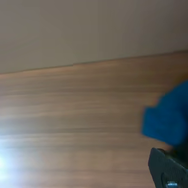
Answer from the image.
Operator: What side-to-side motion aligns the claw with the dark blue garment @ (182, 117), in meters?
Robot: right: 0.275 meters
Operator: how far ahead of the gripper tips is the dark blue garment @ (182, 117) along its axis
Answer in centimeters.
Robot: 28.6 centimeters
